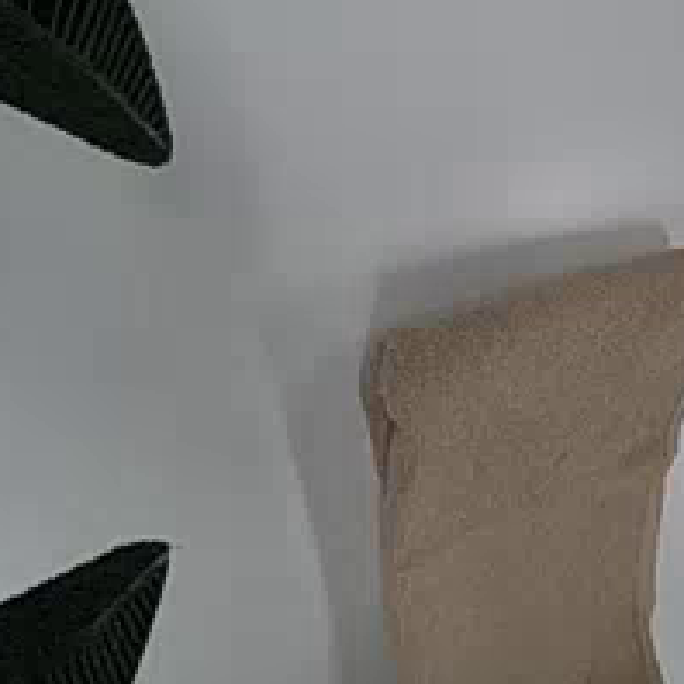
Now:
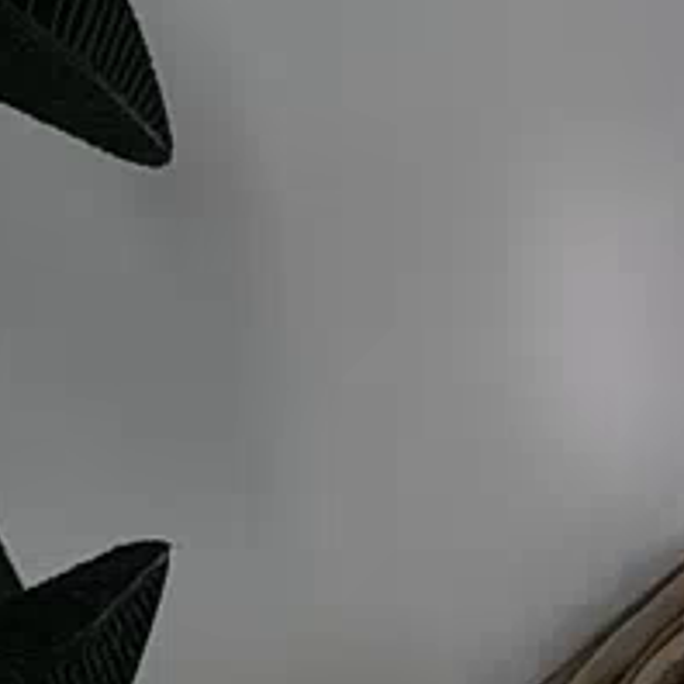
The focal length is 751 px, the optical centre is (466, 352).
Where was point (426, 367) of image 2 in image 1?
[320, 387]
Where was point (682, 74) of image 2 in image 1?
[582, 81]
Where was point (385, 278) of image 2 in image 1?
[267, 297]
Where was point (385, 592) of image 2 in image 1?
[290, 616]
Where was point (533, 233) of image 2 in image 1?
[429, 247]
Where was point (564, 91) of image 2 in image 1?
[454, 101]
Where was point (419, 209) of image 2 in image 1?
[301, 225]
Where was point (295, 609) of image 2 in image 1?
[192, 638]
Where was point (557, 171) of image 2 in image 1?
[451, 183]
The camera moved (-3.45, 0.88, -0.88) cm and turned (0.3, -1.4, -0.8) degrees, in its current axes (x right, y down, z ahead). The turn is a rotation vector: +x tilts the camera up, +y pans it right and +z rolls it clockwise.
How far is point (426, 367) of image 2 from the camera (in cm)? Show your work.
Match in image 1: (320, 387)
Lens distortion: small
Corrected for the turn = (320, 387) rotated by (-0.3, 1.4, 0.8) degrees = (338, 389)
Shift in x = 338 - 426 = -88 px
Pixels from centre = 338 - 466 = -128 px
Depth = (focal length * move right - pixels from centre * move ahead) / shift = (751 * (-3.45) - (-128) * (-0.88)) / (-88) = (-2590.95 - 112.64) / (-88) = -2703.59 / (-88) = 30.7 cm
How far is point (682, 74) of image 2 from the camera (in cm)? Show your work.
Match in image 1: (582, 81)
Lens distortion: small
Corrected for the turn = (582, 81) rotated by (-0.3, 1.4, 0.8) degrees = (604, 86)
Shift in x = 604 - 682 = -78 px
Pixels from centre = 604 - 466 = 138 px
Depth = (focal length * move right - pixels from centre * move ahead) / shift = (751 * (-3.45) - 138 * (-0.88)) / (-78) = (-2590.95 - (-121.44)) / (-78) = -2469.51 / (-78) = 31.7 cm
